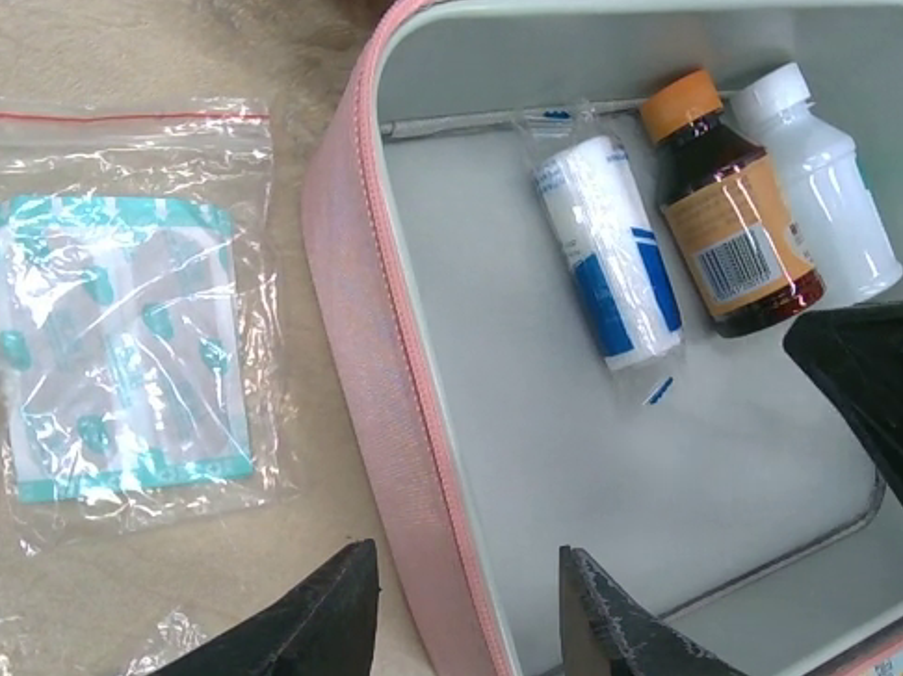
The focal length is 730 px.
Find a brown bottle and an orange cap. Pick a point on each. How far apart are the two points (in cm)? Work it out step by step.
Brown bottle: pixel (723, 207), depth ≈ 27.3 cm
Orange cap: pixel (690, 99), depth ≈ 27.3 cm
Offset in the image plane ≈ 4.3 cm
Depth offset = 27.3 − 27.3 = 0.0 cm
Distance = √(offset in the image plane² + depth offset²) = √(4.3² + 0.0²) = 4.3 cm
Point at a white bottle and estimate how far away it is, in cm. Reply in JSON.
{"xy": [831, 203], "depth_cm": 29.0}
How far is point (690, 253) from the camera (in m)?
0.288
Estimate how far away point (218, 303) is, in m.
0.230
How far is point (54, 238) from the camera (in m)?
0.211
